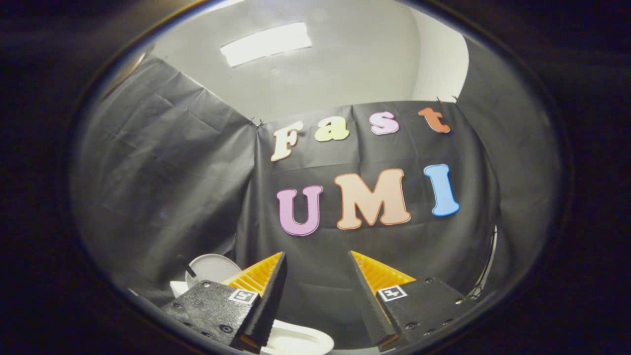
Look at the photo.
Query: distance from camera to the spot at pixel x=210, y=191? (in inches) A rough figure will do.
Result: Approx. 29 inches
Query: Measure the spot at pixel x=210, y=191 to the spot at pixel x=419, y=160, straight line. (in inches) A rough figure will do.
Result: Approx. 45 inches
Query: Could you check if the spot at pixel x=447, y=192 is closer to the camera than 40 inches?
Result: Yes
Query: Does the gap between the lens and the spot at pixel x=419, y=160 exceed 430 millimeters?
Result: Yes
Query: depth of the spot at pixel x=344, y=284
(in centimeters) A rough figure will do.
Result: Approx. 55 centimeters
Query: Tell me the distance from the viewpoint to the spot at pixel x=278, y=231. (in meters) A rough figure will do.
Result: Approx. 0.76 meters
